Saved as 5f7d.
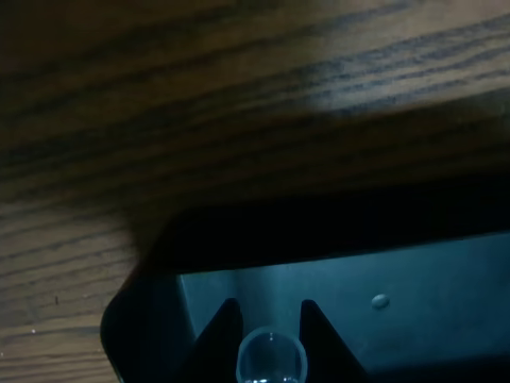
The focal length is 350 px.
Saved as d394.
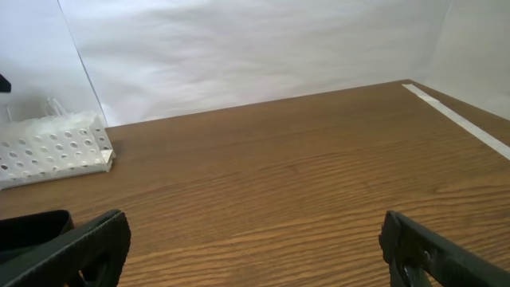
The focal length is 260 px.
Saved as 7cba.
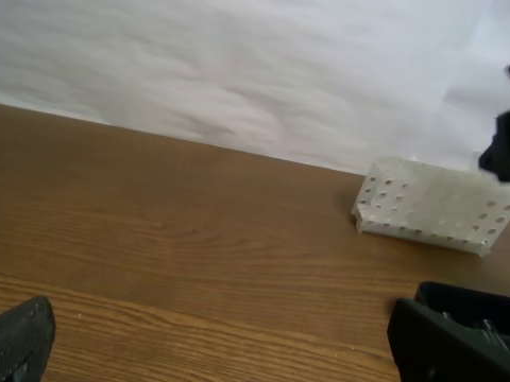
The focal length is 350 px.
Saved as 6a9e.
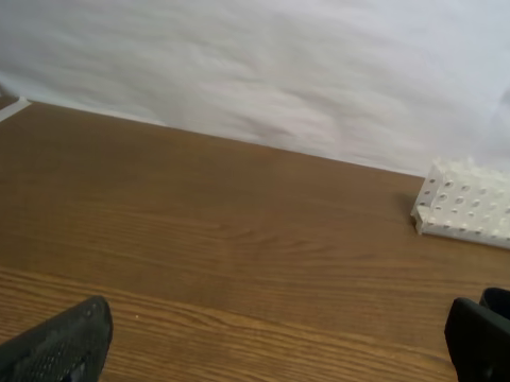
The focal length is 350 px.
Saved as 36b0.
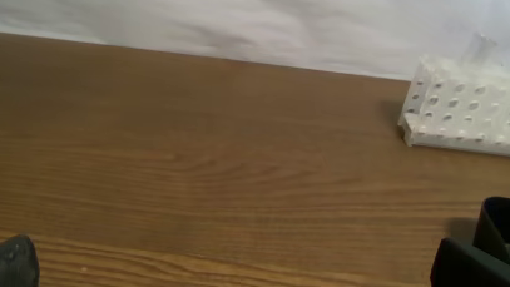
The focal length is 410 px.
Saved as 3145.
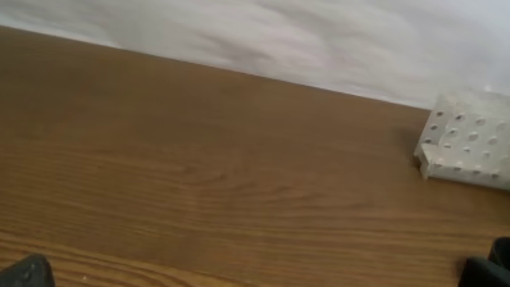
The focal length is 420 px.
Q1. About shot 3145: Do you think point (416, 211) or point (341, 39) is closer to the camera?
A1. Point (416, 211) is closer to the camera.

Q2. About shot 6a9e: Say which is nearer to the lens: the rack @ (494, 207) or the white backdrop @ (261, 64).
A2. the rack

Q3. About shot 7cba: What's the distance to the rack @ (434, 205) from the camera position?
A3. That's 18.8 in.

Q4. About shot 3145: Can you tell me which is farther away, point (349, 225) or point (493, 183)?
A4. It's point (493, 183).

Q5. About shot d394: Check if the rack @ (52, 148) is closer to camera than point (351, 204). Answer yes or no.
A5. no

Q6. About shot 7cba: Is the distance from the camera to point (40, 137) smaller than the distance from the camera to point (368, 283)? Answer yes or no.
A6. no

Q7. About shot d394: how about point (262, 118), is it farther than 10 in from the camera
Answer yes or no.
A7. yes

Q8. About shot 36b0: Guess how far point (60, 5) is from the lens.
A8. About 23.0 in.

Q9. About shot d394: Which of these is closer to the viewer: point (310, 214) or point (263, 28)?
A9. Point (310, 214) is nearer.

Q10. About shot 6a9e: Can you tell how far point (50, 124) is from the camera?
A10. Estimated at 23.9 in.

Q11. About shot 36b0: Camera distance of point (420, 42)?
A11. 23.8 in from the camera.

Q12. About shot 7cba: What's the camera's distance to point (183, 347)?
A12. Estimated at 10.9 in.

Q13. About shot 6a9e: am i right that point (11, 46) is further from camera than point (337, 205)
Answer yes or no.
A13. yes

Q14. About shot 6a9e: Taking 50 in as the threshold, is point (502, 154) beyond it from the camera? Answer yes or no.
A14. no

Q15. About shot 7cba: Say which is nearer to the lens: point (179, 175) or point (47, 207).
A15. I'd say point (47, 207).

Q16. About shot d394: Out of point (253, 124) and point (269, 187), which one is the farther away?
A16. The farther one is point (253, 124).

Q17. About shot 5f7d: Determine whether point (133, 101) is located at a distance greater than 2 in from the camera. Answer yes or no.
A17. yes

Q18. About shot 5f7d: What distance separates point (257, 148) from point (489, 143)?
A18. About 3.2 in, straight-line.

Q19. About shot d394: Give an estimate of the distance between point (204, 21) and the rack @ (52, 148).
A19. Close to 14.3 in.

